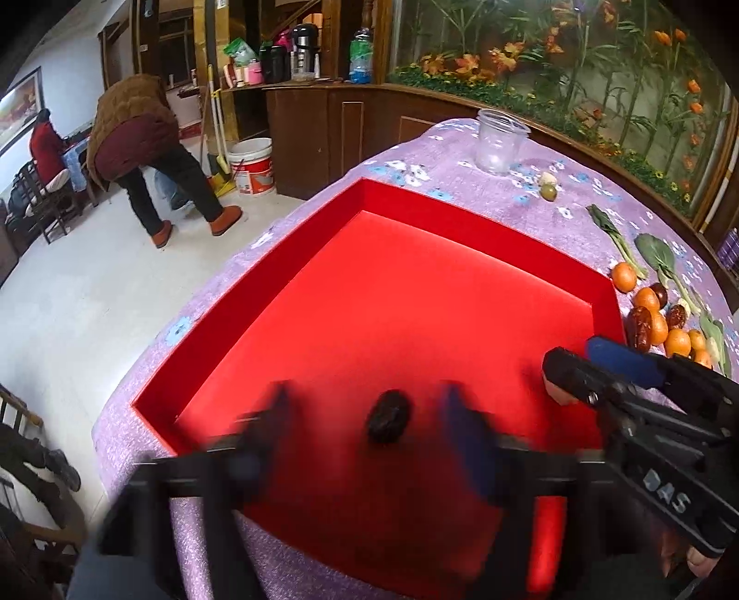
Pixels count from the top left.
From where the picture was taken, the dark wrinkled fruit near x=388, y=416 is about 117 mm away.
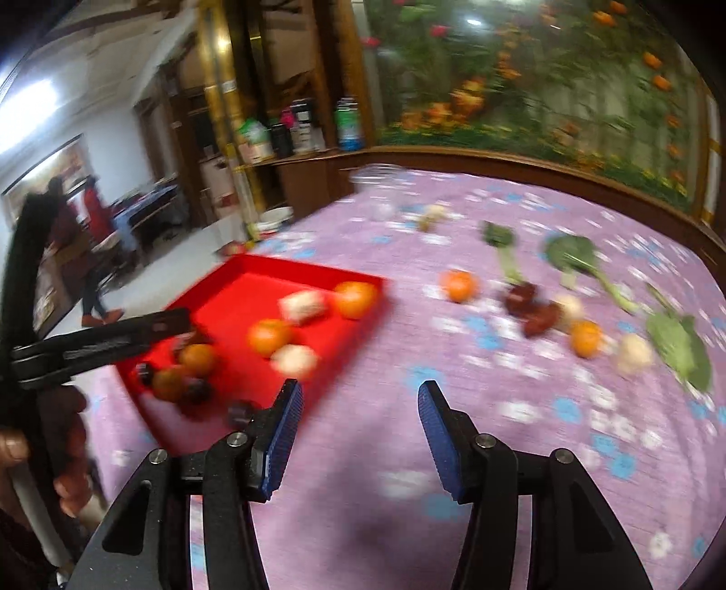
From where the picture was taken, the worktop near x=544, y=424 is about 154 mm away.
